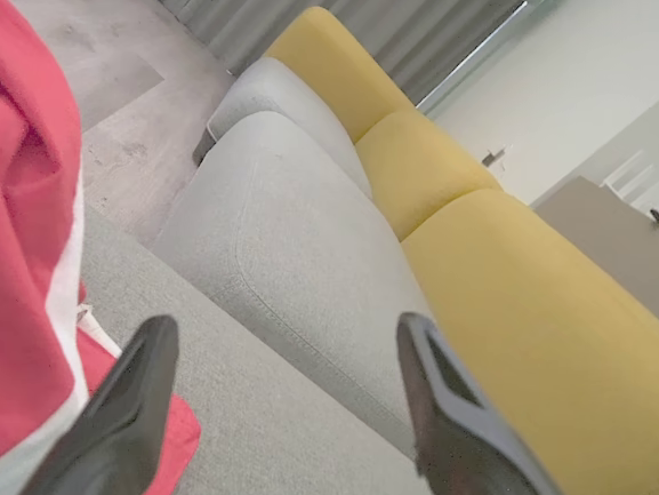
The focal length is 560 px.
Seen from the camera, pixel column 295, row 168 lies at a depth of 42.9 inches.
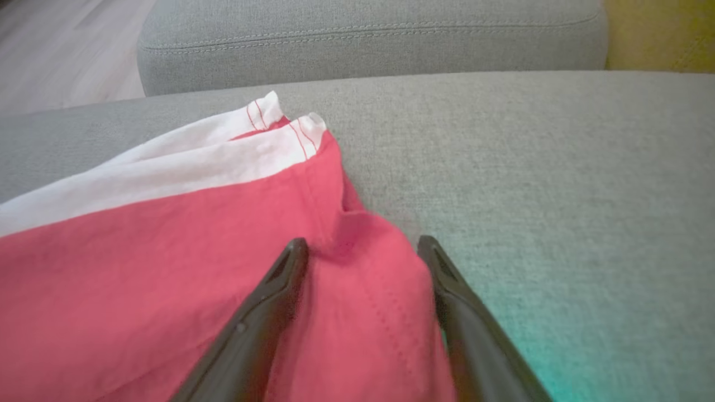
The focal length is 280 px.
Seen from the camera, pixel column 305, row 149 lies at a depth of 4.8 inches.
